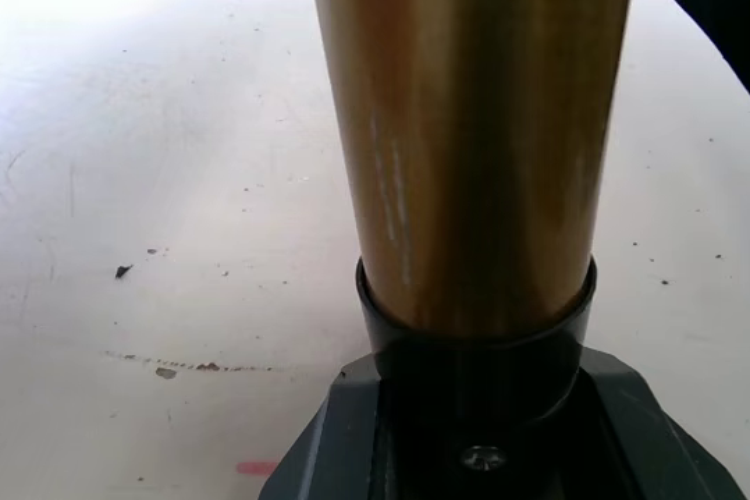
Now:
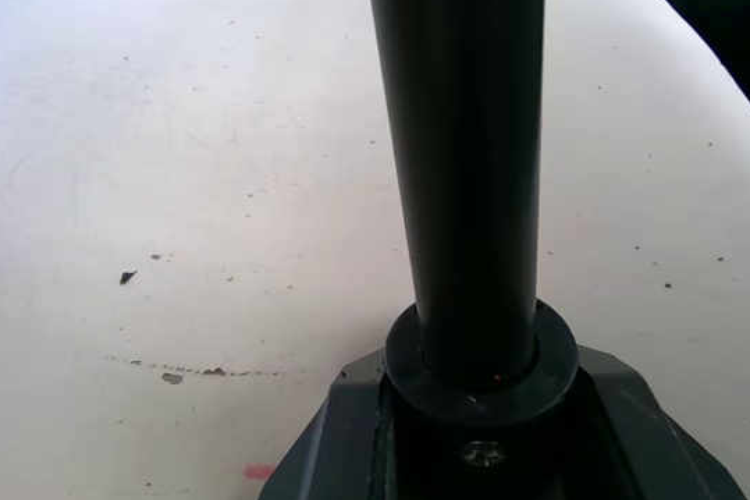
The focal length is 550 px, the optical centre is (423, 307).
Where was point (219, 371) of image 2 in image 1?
[213, 366]
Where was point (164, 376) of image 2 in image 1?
[158, 371]
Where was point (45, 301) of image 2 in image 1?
[40, 295]
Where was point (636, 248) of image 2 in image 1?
[634, 244]
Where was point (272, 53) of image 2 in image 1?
[270, 46]
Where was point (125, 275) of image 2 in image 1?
[121, 269]
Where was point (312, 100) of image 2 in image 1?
[310, 94]
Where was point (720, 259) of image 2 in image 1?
[718, 256]
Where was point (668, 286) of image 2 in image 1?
[665, 283]
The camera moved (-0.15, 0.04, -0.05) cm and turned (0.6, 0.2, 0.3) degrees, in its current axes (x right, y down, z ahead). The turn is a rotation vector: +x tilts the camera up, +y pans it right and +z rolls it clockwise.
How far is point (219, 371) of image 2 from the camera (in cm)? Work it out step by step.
In image 1: (213, 366)
Lens distortion: small
With the camera's turn undone = (213, 366) rotated by (-0.6, -0.2, -0.3) degrees = (211, 373)
Shift in x = 211 - 219 = -8 px, too small to triangulate
Depth by eye: about 11.0 cm
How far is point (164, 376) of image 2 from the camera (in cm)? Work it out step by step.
In image 1: (158, 371)
Lens distortion: small
With the camera's turn undone = (158, 371) rotated by (-0.6, -0.2, -0.3) degrees = (156, 378)
Shift in x = 156 - 164 = -8 px, too small to triangulate
Depth by eye: about 11.0 cm
